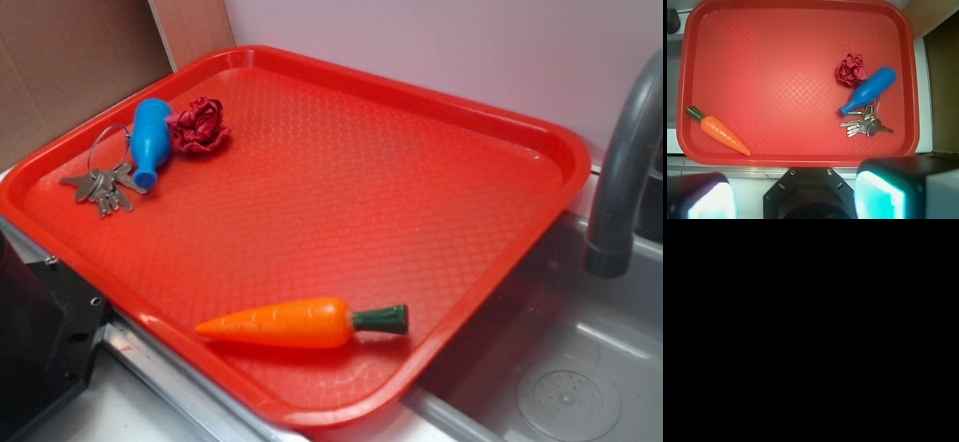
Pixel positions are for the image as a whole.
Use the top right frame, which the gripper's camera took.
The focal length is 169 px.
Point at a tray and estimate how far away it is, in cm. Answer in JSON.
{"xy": [785, 76], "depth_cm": 29.4}
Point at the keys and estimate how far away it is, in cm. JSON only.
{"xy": [863, 125], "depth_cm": 29.1}
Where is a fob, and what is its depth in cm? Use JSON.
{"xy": [873, 127], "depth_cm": 29.1}
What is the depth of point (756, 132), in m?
0.29
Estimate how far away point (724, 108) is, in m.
0.29
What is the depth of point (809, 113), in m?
0.29
